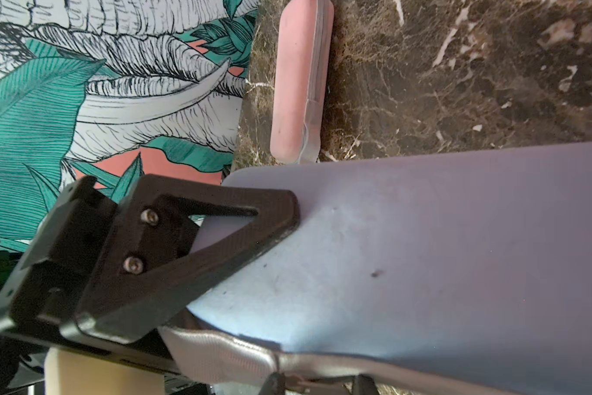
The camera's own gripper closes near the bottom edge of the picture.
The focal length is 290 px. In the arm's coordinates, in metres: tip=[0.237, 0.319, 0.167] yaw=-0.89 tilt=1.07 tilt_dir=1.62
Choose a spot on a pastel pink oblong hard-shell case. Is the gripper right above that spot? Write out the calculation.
Pastel pink oblong hard-shell case: pixel (307, 15)
Where the gripper would land: (315, 384)
Error right in the picture ≈ -0.170 m
Error up in the picture ≈ 0.272 m
Picture right, in the arm's axes = (cos(yaw), sin(yaw)) = (cos(-0.89), sin(-0.89)) = (0.629, -0.777)
Picture up, in the arm's axes = (-sin(yaw), cos(yaw)) = (0.777, 0.629)
Move = error right × picture right + error up × picture up = -0.170 × (0.629, -0.777) + 0.272 × (0.777, 0.629) = (0.104, 0.303) m
New position = tip + move = (0.237, 0.319) + (0.104, 0.303) = (0.341, 0.622) m
Length of the move = √(0.104² + 0.303²) = 0.320 m
Lined up (within 0.02 m)? 0.320 ≥ 0.02, so no
